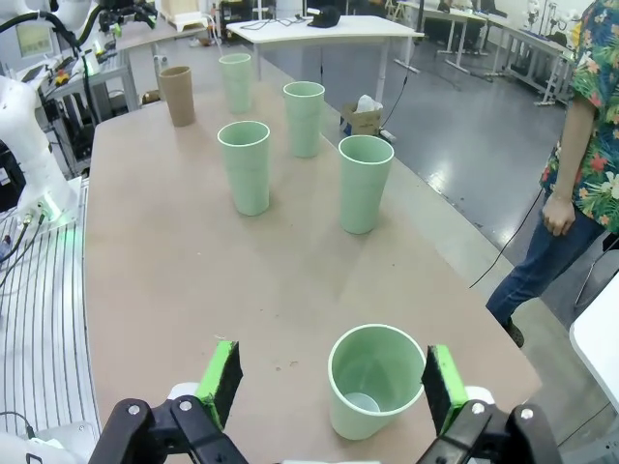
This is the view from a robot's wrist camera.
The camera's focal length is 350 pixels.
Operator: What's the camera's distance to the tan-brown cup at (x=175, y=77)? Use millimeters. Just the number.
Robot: 792
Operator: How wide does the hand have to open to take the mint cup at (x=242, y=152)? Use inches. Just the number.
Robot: 2.9
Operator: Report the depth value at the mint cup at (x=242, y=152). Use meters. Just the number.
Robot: 0.537
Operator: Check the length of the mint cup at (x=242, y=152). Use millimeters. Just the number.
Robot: 174
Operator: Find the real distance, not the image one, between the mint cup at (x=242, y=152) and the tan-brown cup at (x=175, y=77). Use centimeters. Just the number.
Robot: 45.8
